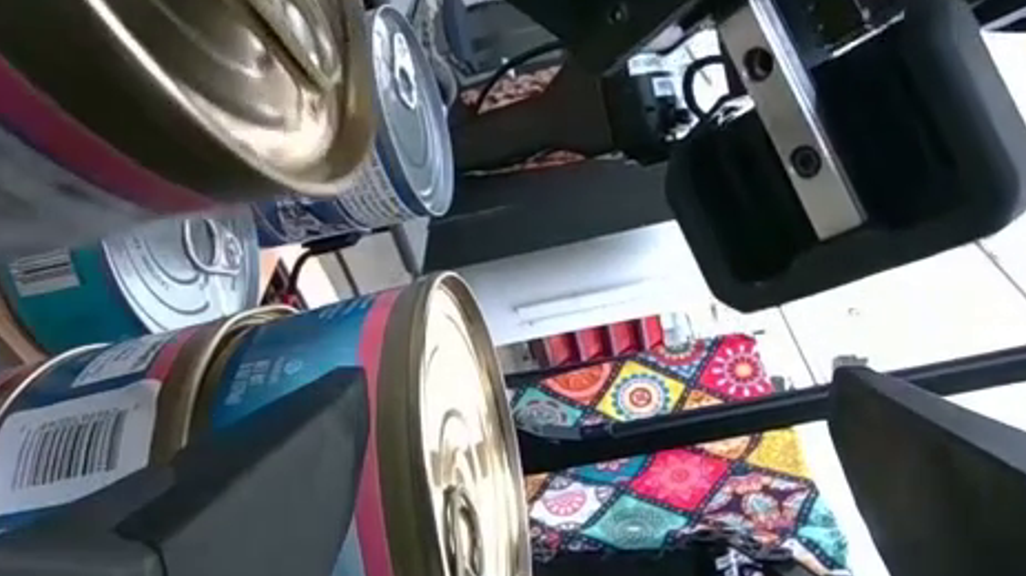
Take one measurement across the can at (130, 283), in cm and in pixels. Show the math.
Physical size: about 7.9 cm
Opposite edges: (14, 313), (257, 252)
Size in the image = sqrt((257 - 14)^2 + (313 - 252)^2) = 251 px
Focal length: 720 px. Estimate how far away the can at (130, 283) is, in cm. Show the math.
Distance = focal length * physical size / size in the image = 720 * 7.9 / 251 = 22.7 cm
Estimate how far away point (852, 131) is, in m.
0.130
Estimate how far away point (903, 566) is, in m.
0.088
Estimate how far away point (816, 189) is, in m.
0.133
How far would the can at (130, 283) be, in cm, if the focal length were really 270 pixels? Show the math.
Distance = focal length * physical size / size in the image = 270 * 7.9 / 251 = 8.5 cm
